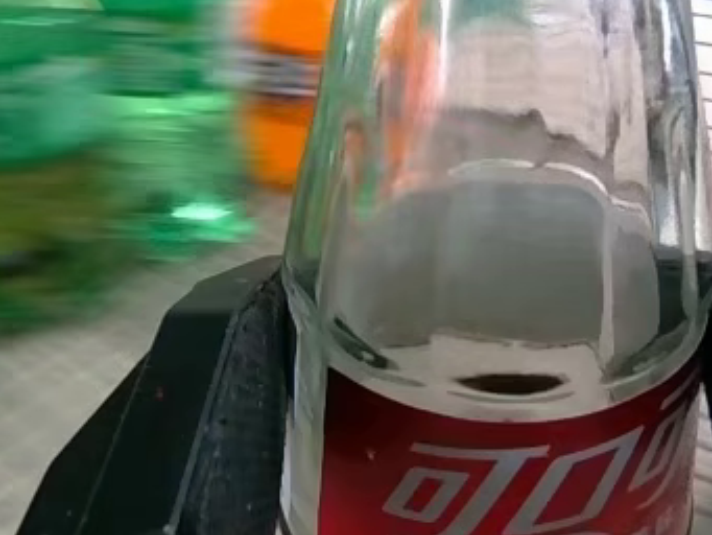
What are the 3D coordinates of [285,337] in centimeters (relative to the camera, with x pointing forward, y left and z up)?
(9.4, 0.8, -0.8)

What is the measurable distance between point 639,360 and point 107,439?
4.9cm

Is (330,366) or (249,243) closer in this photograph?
(330,366)

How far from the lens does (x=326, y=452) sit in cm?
8.8

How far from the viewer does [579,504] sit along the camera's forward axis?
8.1cm

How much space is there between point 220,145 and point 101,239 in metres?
0.06

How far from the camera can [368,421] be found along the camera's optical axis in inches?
3.22

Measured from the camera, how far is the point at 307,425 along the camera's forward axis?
9.0cm

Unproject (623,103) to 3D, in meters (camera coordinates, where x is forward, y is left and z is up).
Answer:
(0.080, -0.027, 0.016)

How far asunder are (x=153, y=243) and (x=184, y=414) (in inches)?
10.09

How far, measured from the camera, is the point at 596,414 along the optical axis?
78 millimetres

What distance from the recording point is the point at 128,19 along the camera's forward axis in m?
0.27

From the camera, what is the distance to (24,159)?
0.818 feet

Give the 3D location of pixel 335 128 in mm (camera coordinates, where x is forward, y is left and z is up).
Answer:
(86, 2, 15)

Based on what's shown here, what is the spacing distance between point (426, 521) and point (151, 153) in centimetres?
23.7

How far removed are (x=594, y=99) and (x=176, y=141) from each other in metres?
0.24

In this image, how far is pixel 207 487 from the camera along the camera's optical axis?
0.07 m

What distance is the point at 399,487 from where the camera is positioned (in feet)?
0.27
